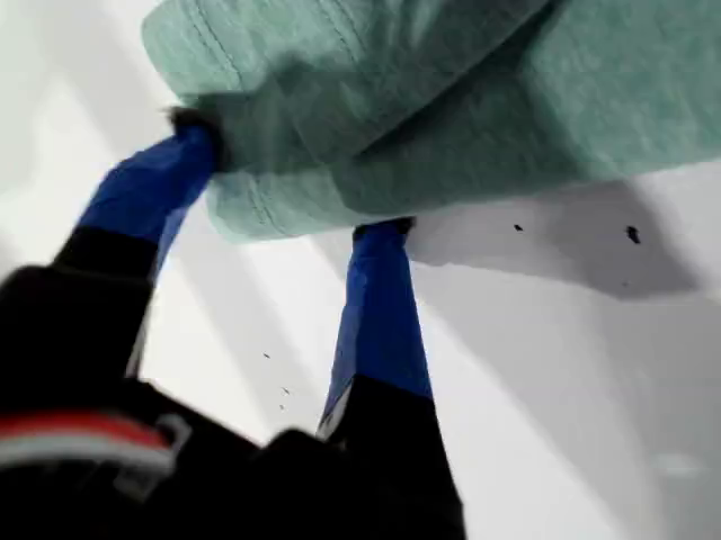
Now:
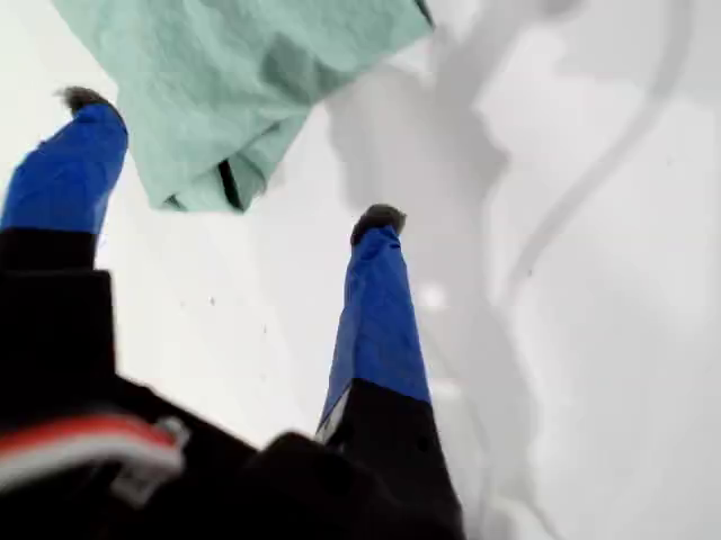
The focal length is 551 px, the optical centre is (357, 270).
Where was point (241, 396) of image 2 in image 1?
[480, 468]
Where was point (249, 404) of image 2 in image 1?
[495, 484]
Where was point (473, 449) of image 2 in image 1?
out of view
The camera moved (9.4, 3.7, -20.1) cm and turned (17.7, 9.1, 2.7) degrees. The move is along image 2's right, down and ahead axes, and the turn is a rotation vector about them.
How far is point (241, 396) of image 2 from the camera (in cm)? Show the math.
Same point in image 1: (480, 468)
Lens distortion: small
Without the rotation = (480, 468) rotated by (-17.7, -9.1, -2.7) degrees = (419, 678)
Parallax in y = 678 − 396 = 282 px
Pixels from centre = 678 − 270 = 408 px
Depth = (focal length × move down − pixels from centre × move ahead) / parallax = (551 × 3.7 − 408 × (-20.1)) / 282 = (2038.7 − (-8200.8)) / 282 = 10239.5 / 282 = 36.3 cm
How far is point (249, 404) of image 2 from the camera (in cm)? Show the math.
Same point in image 1: (495, 484)
Lens distortion: small
Without the rotation = (495, 484) rotated by (-17.7, -9.1, -2.7) degrees = (437, 697)
Parallax in y = 697 − 404 = 293 px
Pixels from centre = 697 − 270 = 427 px
Depth = (focal length × move down − pixels from centre × move ahead) / parallax = (551 × 3.7 − 427 × (-20.1)) / 293 = (2038.7 − (-8582.7)) / 293 = 10621.4 / 293 = 36.3 cm
